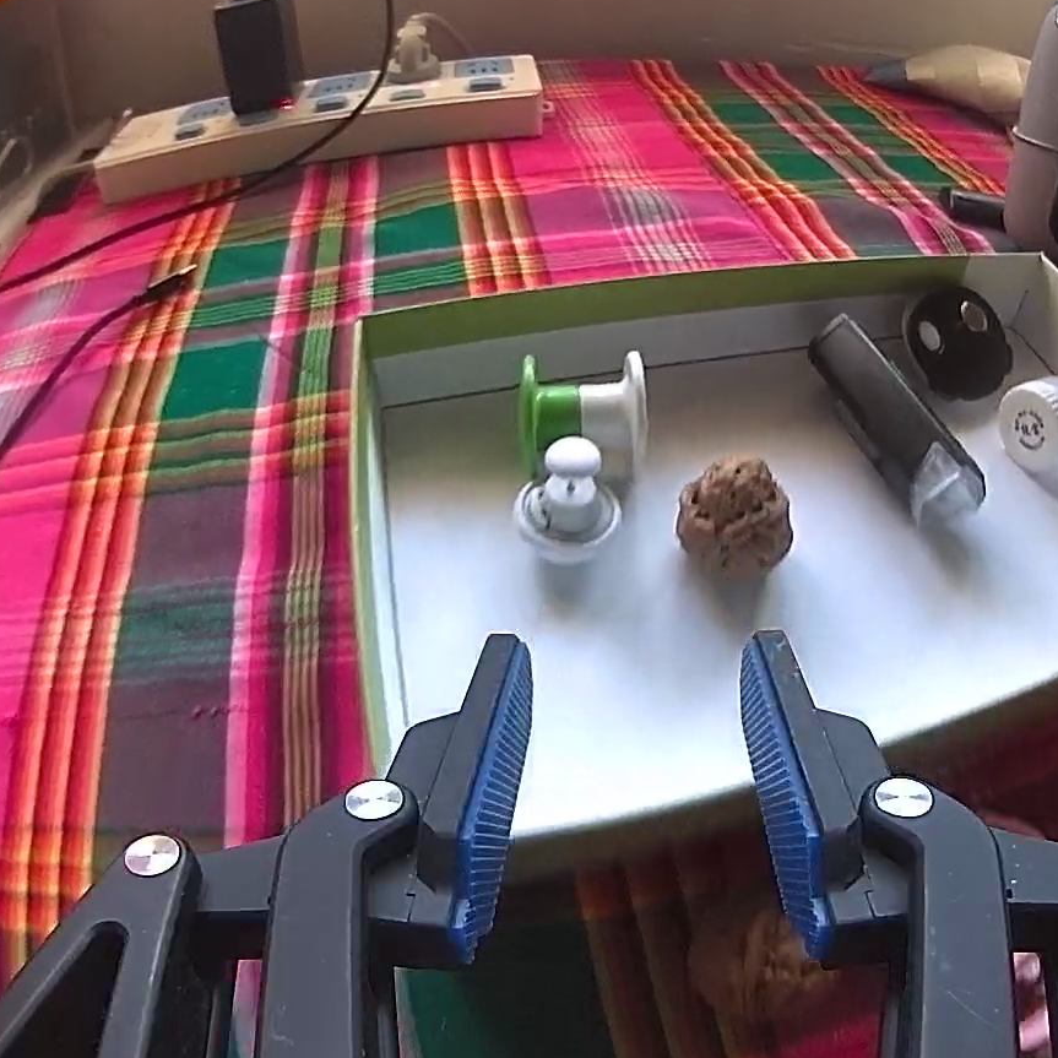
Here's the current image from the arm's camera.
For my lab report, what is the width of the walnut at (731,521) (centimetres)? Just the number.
2.6
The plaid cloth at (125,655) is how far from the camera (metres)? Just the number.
0.159
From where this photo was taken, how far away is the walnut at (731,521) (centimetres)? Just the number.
16.8
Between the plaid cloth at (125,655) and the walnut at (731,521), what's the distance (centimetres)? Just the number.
15.7
